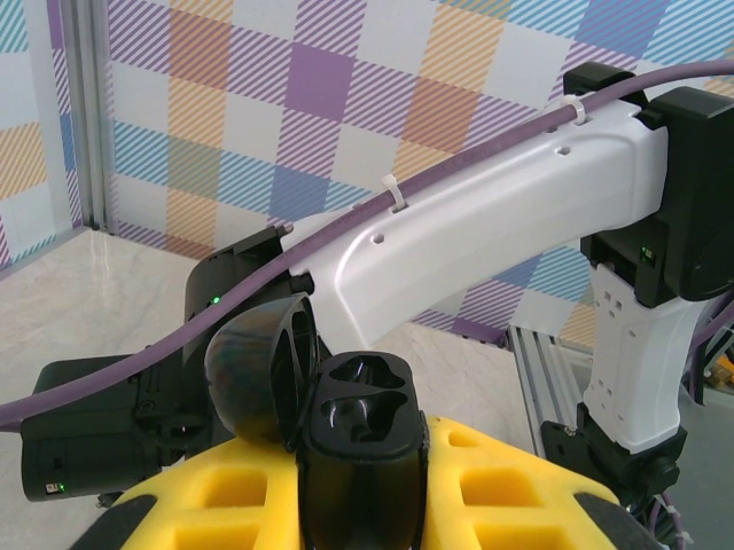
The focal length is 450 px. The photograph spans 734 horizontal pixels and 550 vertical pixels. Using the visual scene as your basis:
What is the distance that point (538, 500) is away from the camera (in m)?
0.060

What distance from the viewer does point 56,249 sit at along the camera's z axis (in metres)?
0.656

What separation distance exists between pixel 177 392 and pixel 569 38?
1.996 feet

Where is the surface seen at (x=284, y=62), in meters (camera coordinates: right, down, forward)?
(-0.105, -0.300, 0.626)

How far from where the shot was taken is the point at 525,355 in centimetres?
70.5

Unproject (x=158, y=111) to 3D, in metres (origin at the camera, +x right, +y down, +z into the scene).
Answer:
(-0.309, -0.253, 0.686)

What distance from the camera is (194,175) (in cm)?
72.9

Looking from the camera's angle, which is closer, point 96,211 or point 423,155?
point 423,155

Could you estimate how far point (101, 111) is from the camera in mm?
682

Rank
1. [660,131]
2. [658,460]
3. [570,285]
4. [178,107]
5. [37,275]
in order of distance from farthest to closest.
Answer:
1. [570,285]
2. [178,107]
3. [37,275]
4. [658,460]
5. [660,131]

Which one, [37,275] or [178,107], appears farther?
[178,107]

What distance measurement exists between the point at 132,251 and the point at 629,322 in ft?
2.189

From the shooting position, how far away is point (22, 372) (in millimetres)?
467

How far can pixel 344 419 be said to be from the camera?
8.0 centimetres

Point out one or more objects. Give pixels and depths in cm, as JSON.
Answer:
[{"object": "lid", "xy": [258, 367], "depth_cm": 6.8}, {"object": "open black case", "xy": [361, 430], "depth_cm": 8.1}]

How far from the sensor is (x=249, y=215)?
75.0 cm

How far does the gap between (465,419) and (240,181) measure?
1.611 ft

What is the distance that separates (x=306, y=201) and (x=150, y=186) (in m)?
0.269
